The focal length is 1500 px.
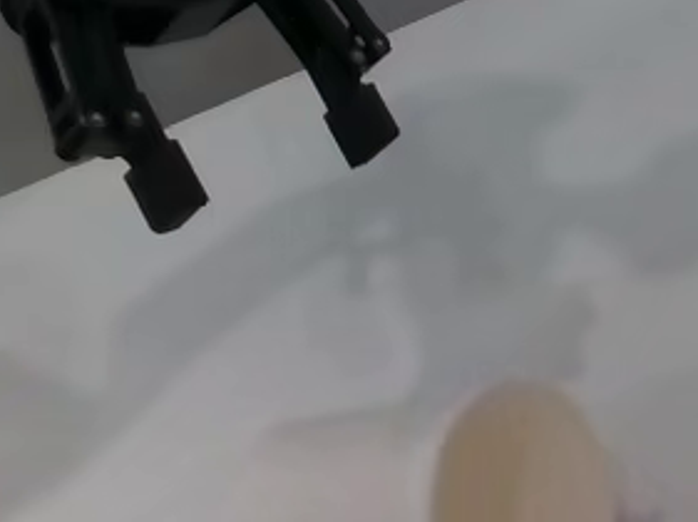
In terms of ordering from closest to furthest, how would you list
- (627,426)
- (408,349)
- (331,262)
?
(627,426)
(408,349)
(331,262)

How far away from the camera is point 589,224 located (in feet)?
1.846

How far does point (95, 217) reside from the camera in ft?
2.357

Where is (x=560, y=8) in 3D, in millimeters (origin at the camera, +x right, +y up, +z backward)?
(106, 127, -747)

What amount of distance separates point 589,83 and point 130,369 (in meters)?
0.235

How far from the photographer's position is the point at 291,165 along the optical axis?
696 millimetres

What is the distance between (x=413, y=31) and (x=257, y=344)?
26.7cm

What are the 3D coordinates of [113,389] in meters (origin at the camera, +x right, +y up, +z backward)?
(-0.087, -0.047, -0.583)

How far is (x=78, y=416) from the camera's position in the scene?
0.574m

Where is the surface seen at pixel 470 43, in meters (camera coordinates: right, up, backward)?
(0.060, 0.109, -0.747)

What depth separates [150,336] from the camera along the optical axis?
1.992 feet

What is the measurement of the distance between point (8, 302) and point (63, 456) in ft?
0.448

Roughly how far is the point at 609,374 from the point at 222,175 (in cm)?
28.3

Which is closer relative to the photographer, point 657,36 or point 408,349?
point 408,349

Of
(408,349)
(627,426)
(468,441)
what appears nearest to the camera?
(468,441)

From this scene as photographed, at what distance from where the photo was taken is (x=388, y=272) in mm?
585

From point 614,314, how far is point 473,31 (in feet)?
0.939

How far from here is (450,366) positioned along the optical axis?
517 mm

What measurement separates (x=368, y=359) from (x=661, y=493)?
0.469ft

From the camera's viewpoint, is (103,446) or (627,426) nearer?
(627,426)

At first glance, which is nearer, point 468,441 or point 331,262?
point 468,441

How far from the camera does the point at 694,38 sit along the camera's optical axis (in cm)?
66.6

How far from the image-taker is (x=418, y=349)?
0.532 m
